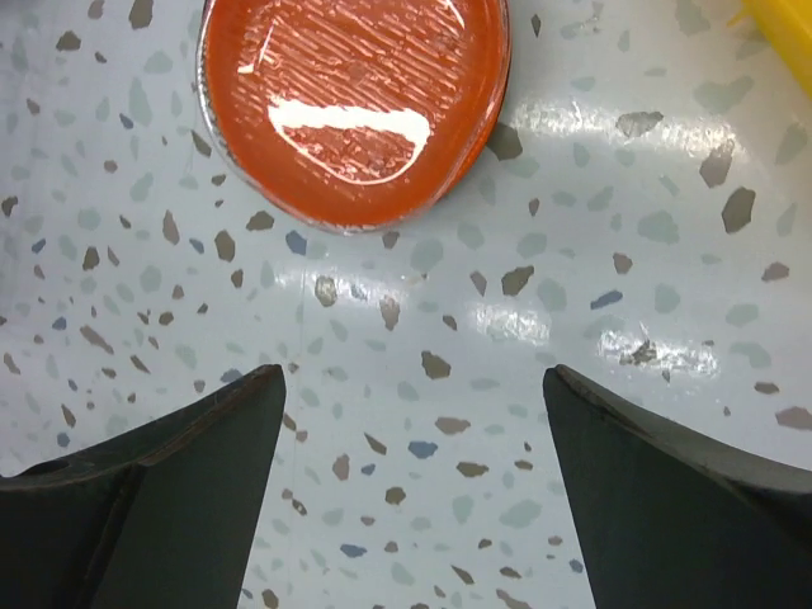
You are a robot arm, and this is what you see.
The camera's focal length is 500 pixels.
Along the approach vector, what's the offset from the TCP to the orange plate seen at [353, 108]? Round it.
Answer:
~15 centimeters.
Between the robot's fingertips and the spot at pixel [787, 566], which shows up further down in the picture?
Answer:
The spot at pixel [787, 566].
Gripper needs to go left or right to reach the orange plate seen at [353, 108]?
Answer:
Left.
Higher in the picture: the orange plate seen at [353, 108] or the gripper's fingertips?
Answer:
The orange plate seen at [353, 108].
